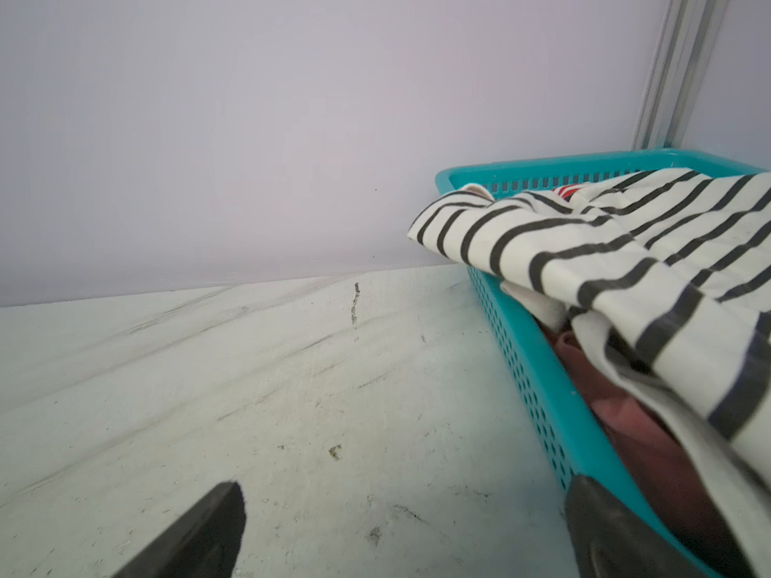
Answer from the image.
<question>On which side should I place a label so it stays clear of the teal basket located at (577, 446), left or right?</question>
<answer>Left</answer>
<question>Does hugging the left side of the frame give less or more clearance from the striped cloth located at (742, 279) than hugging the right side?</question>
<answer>More</answer>
